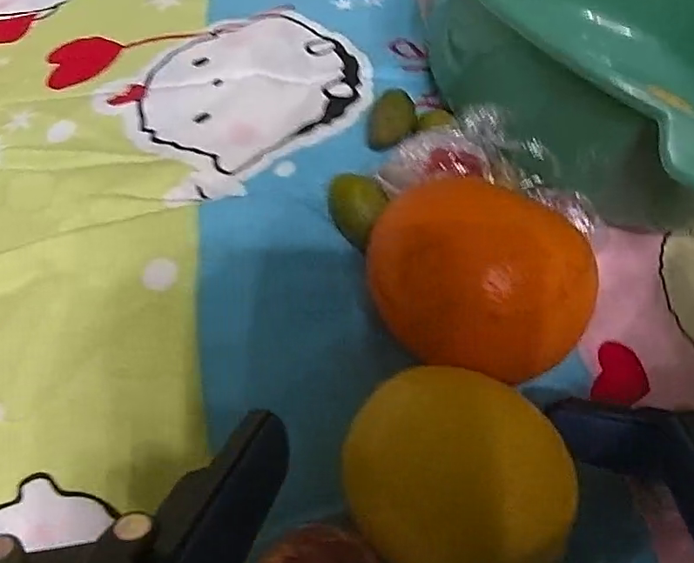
**How far away does point (510, 474) sit from the point where this was shot (mm)? Leave out the unit.**
98

**For this photo, is the green basin at (636, 54) or the striped cartoon cloth at (44, 245) closer to the camera?**
striped cartoon cloth

**What's the distance from my viewpoint to point (539, 167) (mm)? Leave out the unit.**
176

**Estimate how far from the lens the orange at (480, 280) is. In mm, please. Leave out the unit.**
122

**Depth reading at the yellow citrus at (458, 480) (mm)? Leave out the unit.**
98

